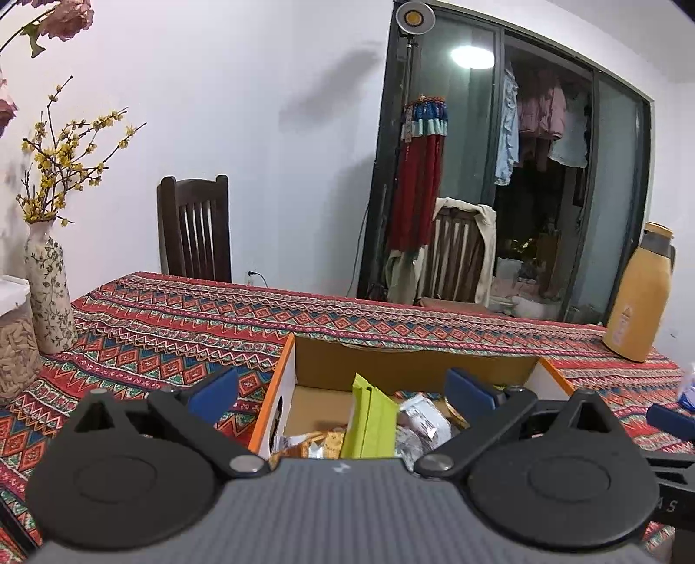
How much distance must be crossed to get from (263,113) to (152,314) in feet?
4.239

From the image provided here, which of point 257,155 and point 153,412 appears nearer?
point 153,412

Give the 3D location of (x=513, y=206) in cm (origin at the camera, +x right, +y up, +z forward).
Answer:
(191.9, 93.4, 321.9)

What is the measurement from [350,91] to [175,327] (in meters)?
1.706

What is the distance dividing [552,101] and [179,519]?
307.9cm

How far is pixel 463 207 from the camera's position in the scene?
5.052ft

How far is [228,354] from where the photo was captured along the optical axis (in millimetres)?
423

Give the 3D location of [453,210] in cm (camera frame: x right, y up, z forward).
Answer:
(56.0, 40.0, 154.9)

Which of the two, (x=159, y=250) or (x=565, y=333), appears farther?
(x=159, y=250)

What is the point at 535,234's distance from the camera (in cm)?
337.6

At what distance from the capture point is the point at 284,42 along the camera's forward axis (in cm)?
139.2

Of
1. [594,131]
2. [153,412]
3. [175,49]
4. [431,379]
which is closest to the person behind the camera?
[153,412]

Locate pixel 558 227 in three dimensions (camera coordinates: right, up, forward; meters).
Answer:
(2.610, 0.752, 3.257)

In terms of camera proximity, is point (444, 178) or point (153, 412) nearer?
point (153, 412)

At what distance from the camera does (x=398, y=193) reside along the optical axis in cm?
147.2

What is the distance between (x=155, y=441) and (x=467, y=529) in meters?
0.066

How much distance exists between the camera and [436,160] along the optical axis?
1.374m

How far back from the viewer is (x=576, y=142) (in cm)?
212.8

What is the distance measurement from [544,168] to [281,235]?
275.8 centimetres

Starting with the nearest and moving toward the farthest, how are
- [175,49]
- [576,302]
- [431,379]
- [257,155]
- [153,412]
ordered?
[153,412] < [431,379] < [175,49] < [257,155] < [576,302]

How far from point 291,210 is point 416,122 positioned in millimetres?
870

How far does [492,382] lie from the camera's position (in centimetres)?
37.3

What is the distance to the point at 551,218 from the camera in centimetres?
327.7
